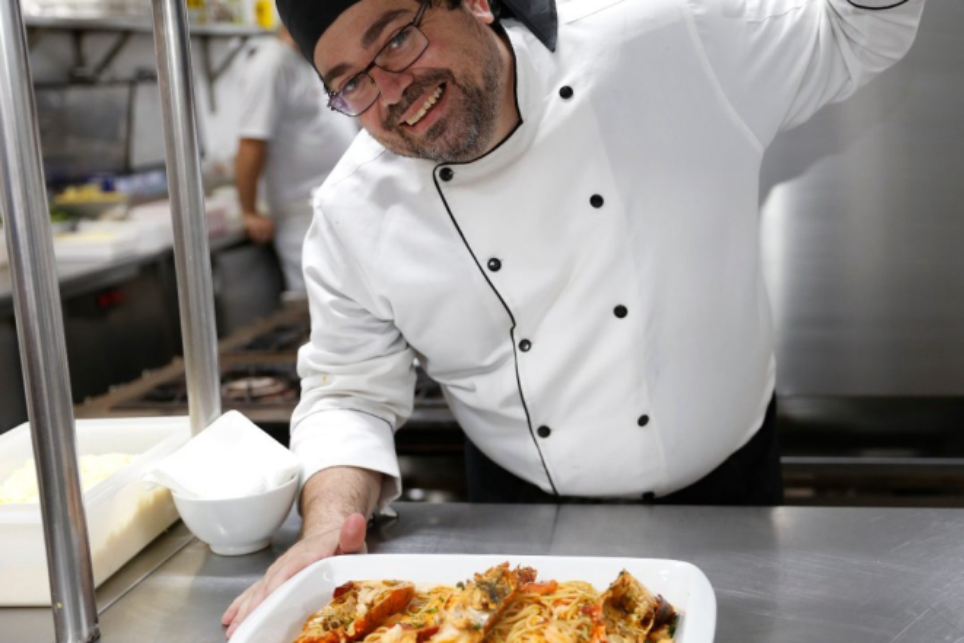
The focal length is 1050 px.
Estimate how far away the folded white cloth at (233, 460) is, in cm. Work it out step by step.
Edges: (147, 473), (300, 472)
Actual size ≈ 23.0 cm
Size in pixels = √((300 − 147)² + (473 − 472)²) = 153 px
Depth = focal length × actual size ÷ size in pixels = 1050 × 23.0 ÷ 153 = 157.8 cm
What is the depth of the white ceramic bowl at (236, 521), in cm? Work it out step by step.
Edges: (174, 503), (299, 486)
Actual size ≈ 18.4 cm
Size in pixels = √((299 − 174)² + (503 − 486)²) = 126 px
Depth = focal length × actual size ÷ size in pixels = 1050 × 18.4 ÷ 126 = 153.3 cm
